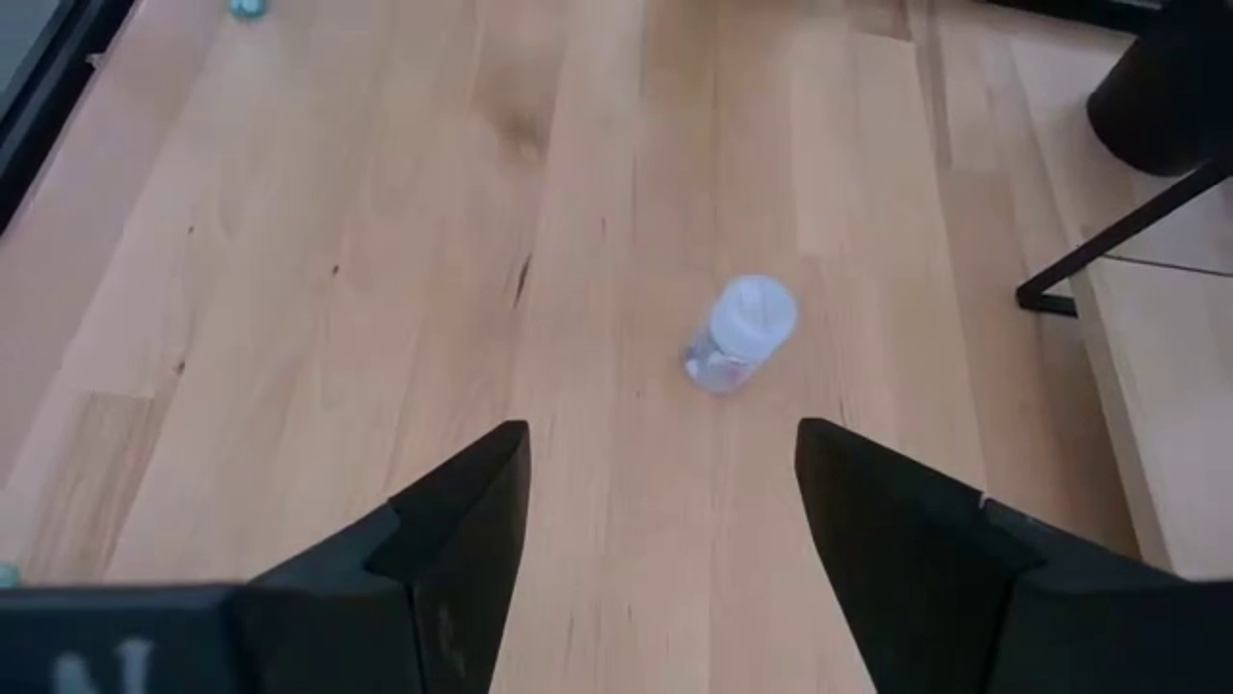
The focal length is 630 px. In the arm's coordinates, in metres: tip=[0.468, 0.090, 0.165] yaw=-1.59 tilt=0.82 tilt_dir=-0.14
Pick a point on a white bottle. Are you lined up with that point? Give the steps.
White bottle: at (746, 328)
Where the gripper would land, going straight down: (588, 566)
Offset right in the picture ≈ 0.056 m
Offset up in the picture ≈ 0.085 m
Picture right, in the arm's axes = (cos(yaw), sin(yaw)) = (cos(-1.59), sin(-1.59)) = (-0.019, -1.000)
Picture up, in the arm's axes = (-sin(yaw), cos(yaw)) = (1.000, -0.019)
Move = offset right × picture right + offset up × picture up = 0.056 × (-0.019, -1.000) + 0.085 × (1.000, -0.019) = (0.084, -0.058) m
Goal = tip + move = (0.468, 0.090) + (0.084, -0.058) = (0.552, 0.032) m
Length of the move = √(0.084² + (-0.058)²) = 0.102 m
Lined up (within 0.02 m)? 0.102 ≥ 0.02, so no
